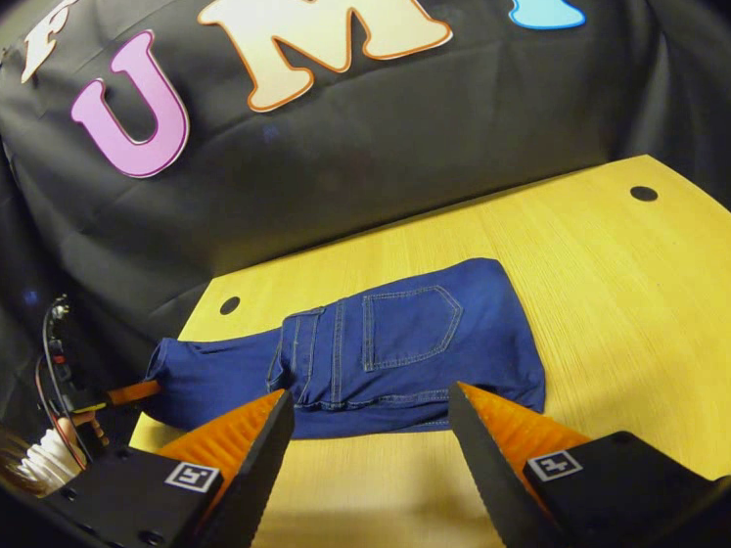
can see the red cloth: False
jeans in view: True
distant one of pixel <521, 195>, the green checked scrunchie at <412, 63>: Not found
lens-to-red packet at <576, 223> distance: Not in this picture
